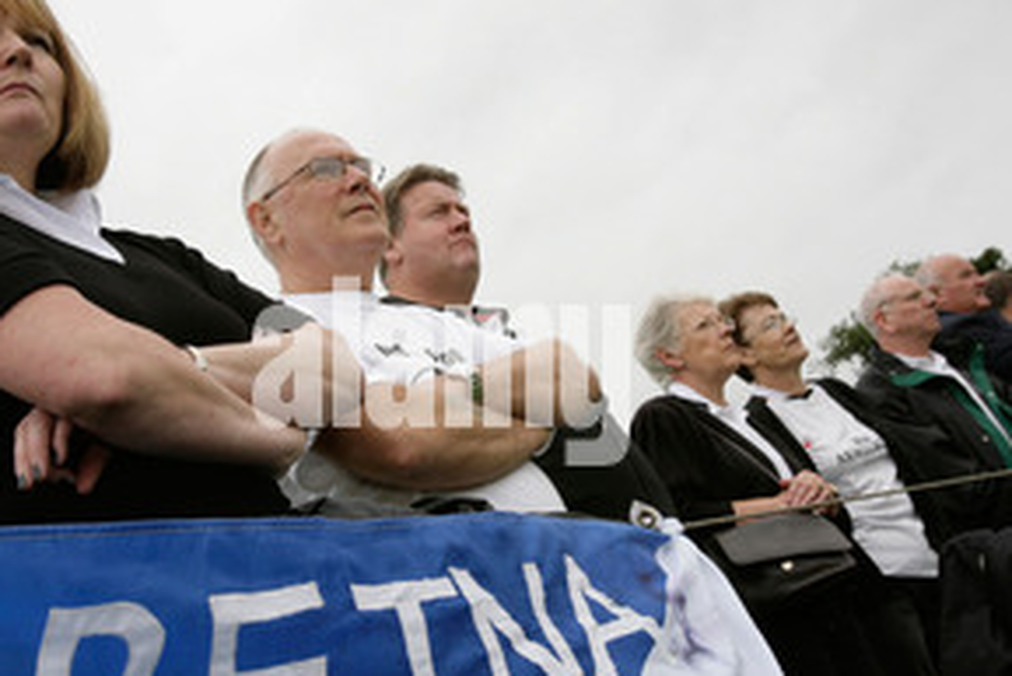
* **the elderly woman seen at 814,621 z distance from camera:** 2.2 m
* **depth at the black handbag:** 2.2 m
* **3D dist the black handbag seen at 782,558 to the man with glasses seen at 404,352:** 1.0 m
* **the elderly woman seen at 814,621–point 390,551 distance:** 1.3 m
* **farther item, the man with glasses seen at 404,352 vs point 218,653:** The man with glasses seen at 404,352
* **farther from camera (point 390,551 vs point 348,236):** Point 348,236
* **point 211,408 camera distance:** 1.1 m
